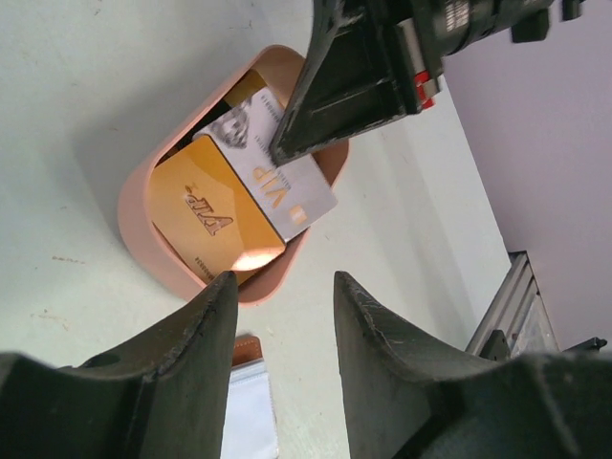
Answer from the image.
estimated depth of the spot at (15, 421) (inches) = 1.3
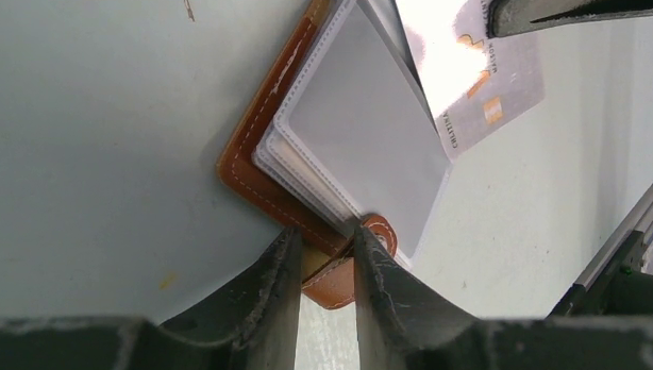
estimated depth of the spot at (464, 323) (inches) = 2.9
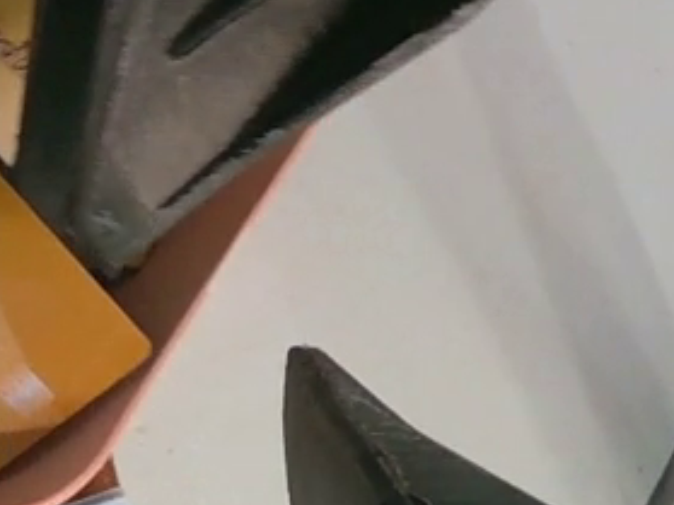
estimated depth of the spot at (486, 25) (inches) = 17.4
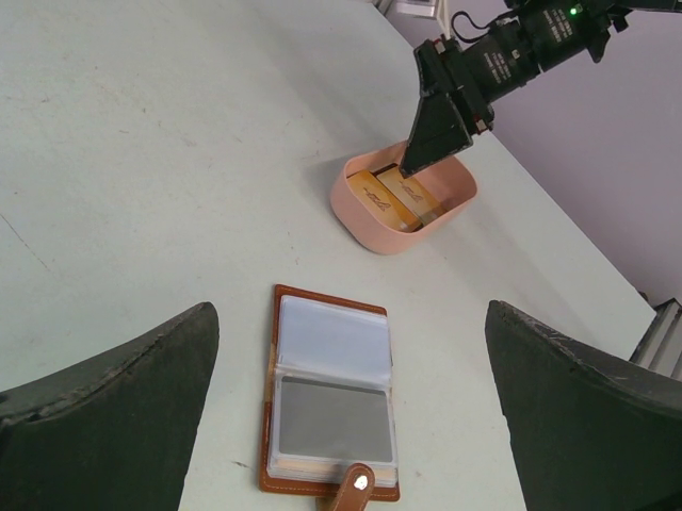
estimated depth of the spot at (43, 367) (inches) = 10.9
